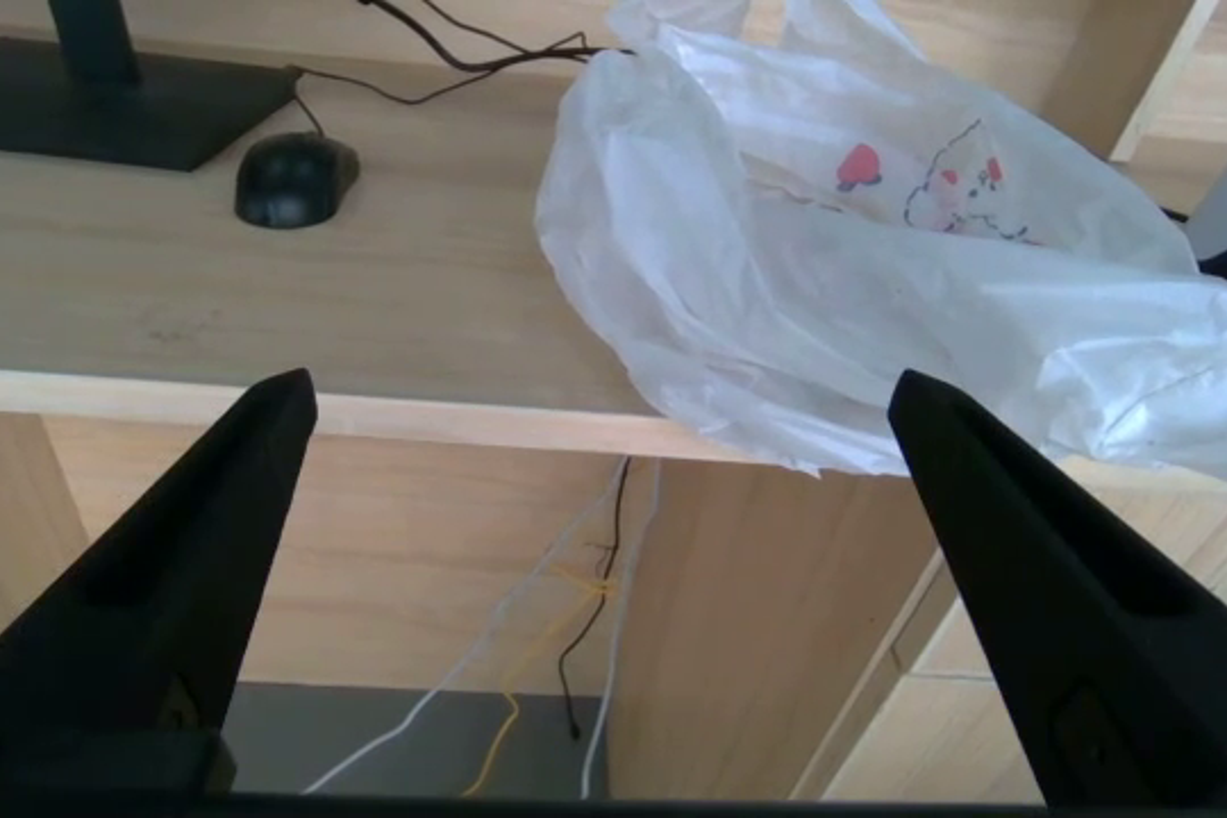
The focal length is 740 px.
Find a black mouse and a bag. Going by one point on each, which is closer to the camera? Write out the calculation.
Black mouse: at (298, 167), depth ~ 36.3 cm
Bag: at (823, 226), depth ~ 20.6 cm
Comparison: 20.6 < 36.3
Answer: bag
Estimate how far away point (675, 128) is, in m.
0.257
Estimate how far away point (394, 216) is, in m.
0.381
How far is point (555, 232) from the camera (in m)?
0.288
